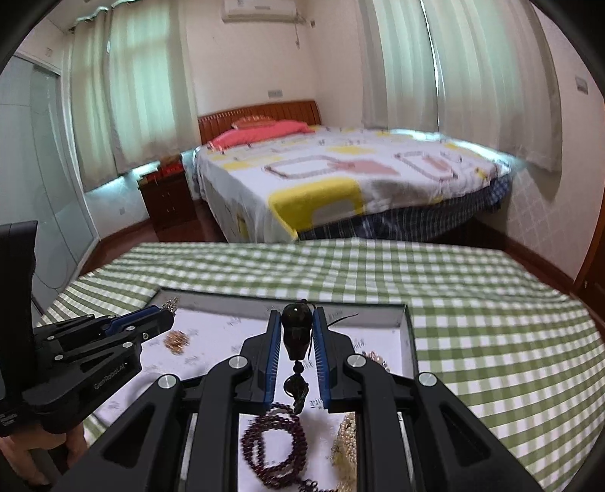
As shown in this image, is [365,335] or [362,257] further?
[362,257]

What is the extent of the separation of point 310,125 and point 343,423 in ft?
9.245

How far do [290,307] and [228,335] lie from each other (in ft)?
0.558

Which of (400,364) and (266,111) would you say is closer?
(400,364)

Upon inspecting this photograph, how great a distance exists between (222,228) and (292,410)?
1103mm

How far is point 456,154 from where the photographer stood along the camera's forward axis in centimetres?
92.5

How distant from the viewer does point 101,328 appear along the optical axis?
12.3 cm

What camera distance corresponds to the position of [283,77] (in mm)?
2157

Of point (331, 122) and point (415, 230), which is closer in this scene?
point (415, 230)

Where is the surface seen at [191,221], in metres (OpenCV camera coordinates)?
(-1.009, -0.239, 1.955)

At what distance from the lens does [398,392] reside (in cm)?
5.9

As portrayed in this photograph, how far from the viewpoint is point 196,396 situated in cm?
5.7

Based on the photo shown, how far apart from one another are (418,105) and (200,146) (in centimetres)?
192.7

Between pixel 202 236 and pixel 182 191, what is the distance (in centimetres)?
55.1

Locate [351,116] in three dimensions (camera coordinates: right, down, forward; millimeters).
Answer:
(492, -1303, 2052)

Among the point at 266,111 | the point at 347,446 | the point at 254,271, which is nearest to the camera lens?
the point at 347,446

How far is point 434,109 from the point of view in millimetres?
1217

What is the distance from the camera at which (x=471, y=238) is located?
129.3 centimetres

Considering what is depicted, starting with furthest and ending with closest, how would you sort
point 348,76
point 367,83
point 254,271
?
point 348,76, point 367,83, point 254,271

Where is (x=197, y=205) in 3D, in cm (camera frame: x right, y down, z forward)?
(-105.3, -42.3, 217.6)

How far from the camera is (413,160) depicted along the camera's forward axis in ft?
2.510

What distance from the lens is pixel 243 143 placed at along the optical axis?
1.759 m

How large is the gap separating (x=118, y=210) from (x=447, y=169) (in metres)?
2.705
